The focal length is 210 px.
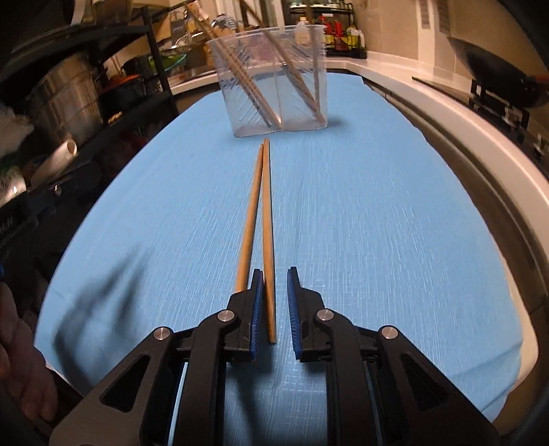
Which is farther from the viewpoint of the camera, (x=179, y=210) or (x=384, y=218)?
(x=179, y=210)

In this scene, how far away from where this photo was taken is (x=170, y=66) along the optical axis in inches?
36.01

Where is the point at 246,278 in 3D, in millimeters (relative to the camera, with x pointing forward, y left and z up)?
(134, 18, -35)

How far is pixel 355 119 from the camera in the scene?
0.290 metres

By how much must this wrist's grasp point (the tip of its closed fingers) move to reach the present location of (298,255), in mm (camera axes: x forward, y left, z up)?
(13, -15, 16)

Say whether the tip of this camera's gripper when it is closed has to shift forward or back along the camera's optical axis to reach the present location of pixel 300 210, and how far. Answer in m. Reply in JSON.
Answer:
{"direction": "forward", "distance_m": 0.042}

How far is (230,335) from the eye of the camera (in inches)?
2.79

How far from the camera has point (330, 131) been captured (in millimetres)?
265

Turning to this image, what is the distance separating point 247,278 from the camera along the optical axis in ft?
0.442

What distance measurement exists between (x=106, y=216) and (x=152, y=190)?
0.259 ft

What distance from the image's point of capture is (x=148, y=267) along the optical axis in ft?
0.495

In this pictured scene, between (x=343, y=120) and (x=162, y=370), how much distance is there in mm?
348

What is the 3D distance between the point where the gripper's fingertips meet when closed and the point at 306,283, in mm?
19

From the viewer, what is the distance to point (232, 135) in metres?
0.300

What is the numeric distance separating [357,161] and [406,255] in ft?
0.401

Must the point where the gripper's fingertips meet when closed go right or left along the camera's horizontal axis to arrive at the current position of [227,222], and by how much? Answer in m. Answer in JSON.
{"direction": "left", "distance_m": 0.040}

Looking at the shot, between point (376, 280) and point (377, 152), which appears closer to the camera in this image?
point (376, 280)

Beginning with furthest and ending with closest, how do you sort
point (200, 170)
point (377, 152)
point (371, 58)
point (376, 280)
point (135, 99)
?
point (371, 58)
point (135, 99)
point (200, 170)
point (377, 152)
point (376, 280)

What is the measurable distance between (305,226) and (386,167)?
121mm

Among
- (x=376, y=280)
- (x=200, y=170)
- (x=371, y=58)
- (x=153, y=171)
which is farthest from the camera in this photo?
(x=371, y=58)

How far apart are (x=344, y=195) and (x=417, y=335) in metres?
0.127

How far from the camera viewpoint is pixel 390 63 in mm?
681

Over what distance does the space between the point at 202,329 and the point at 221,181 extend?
17.2 cm

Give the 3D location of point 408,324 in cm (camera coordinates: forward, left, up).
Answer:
(9.5, -7.9, -5.9)

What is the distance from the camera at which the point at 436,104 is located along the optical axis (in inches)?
9.09

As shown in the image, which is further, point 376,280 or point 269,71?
point 269,71

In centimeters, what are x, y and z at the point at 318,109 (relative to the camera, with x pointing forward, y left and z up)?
(25.6, -6.2, 15.8)
